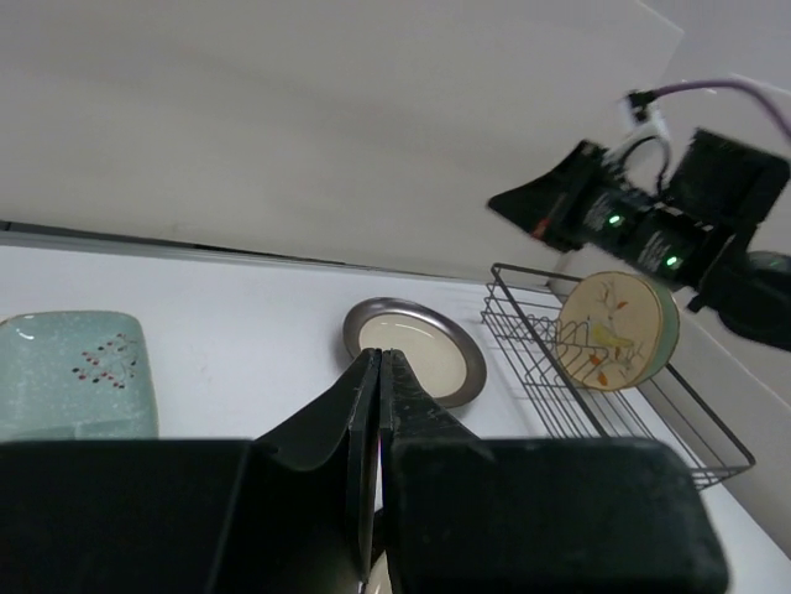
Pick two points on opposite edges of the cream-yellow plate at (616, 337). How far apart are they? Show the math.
Actual size ≈ 19.2 cm
Edges: (559, 322), (676, 342)
Apparent size = √((676 - 559)² + (342 - 322)²) = 119 px
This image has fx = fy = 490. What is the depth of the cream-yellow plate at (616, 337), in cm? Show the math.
Distance from the camera = focal length · actual size / apparent size = 490 · 19.2 / 119 = 79.1 cm
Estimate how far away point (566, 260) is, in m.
1.108
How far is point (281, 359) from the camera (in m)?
0.619
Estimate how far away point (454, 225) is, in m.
0.924
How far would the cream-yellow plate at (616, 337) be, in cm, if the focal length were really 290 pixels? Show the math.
Distance from the camera = focal length · actual size / apparent size = 290 · 19.2 / 119 = 46.8 cm
